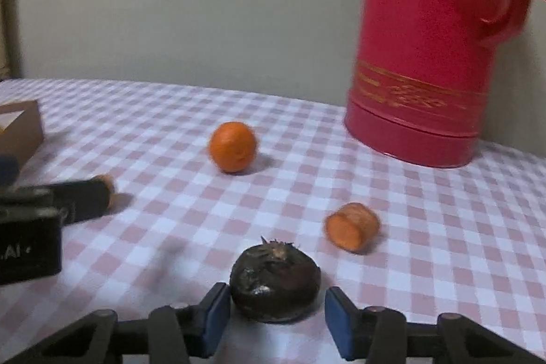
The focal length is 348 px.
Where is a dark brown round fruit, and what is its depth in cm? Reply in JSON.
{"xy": [274, 284], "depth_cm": 13.0}
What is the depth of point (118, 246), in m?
0.190
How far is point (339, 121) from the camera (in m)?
0.370
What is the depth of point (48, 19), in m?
0.465
